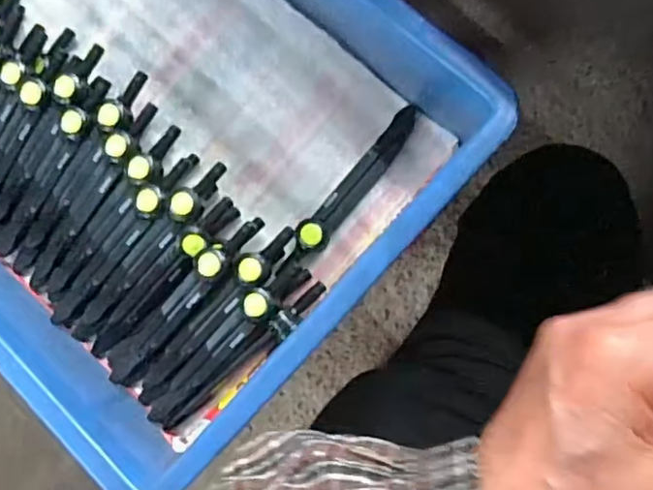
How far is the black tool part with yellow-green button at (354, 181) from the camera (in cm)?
36.3
